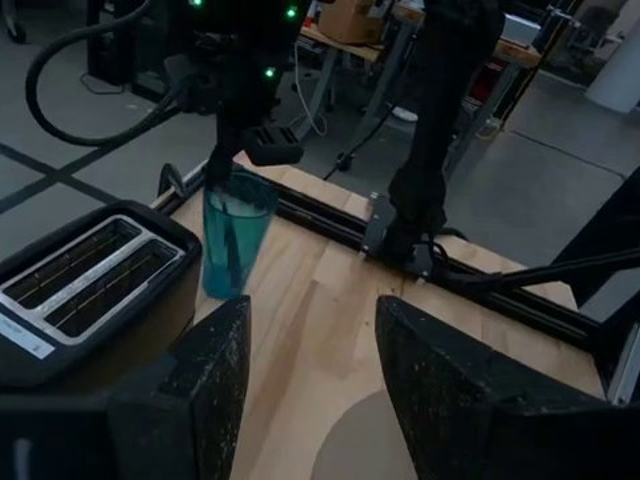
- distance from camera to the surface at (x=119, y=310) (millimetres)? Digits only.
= 338
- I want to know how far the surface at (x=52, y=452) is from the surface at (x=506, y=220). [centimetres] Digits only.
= 316.1
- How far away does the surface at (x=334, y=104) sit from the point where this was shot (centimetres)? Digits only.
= 354.7
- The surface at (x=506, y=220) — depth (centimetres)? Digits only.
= 294.2
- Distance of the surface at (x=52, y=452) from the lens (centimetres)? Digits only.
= 3.3
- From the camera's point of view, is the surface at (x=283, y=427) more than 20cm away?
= Yep
